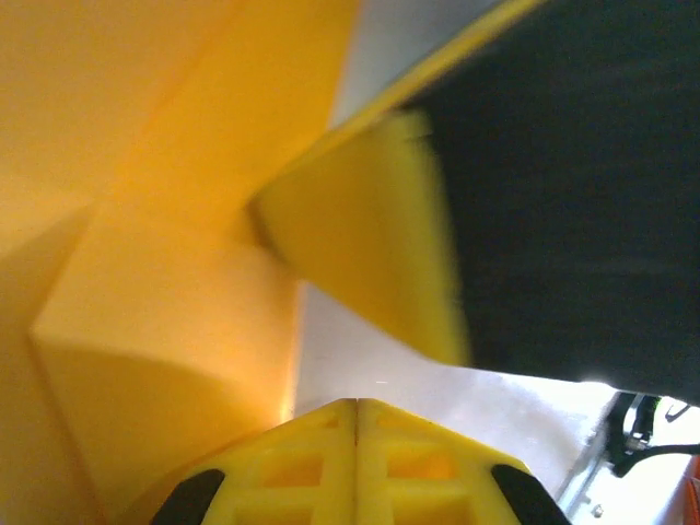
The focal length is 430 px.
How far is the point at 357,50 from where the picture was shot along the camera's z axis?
0.087 meters

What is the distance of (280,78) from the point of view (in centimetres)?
7.7

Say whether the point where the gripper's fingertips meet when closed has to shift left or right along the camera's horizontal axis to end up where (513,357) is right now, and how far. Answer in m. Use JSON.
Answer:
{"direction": "right", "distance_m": 0.020}

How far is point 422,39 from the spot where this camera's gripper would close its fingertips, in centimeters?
8.7

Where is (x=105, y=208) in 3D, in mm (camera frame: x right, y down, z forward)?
(-36, -8, 64)

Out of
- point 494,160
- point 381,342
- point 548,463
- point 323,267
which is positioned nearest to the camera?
point 494,160

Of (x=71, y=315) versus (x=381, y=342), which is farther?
(x=381, y=342)

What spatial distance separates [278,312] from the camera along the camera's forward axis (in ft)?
0.288

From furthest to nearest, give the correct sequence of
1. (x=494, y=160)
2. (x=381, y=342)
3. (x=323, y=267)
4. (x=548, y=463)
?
(x=548, y=463)
(x=381, y=342)
(x=323, y=267)
(x=494, y=160)

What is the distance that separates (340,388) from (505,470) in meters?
0.050

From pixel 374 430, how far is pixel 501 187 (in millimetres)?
49

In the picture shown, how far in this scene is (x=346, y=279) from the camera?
0.064 m

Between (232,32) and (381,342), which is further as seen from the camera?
(381,342)

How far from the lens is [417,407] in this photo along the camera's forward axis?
12.9 cm

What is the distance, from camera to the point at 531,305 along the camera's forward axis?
2.08 inches

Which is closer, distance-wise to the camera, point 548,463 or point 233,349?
point 233,349

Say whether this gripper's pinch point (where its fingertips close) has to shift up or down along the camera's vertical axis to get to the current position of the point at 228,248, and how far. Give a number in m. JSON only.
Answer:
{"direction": "up", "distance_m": 0.037}

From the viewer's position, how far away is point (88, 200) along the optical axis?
62mm

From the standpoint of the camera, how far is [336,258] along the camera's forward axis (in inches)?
2.49

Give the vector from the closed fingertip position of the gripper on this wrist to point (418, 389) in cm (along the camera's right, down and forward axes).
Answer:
(1.8, 0.3, 3.4)

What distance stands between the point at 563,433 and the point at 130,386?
0.224 m

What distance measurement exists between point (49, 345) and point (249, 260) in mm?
34

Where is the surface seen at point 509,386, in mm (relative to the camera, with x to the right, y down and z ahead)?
(62, 49, 167)

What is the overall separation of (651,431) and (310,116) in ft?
1.084

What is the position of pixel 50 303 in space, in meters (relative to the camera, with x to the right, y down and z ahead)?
(-0.042, 0.006, 0.060)

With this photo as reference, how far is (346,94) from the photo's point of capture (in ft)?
0.286

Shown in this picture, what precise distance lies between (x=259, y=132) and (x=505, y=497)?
0.225 ft
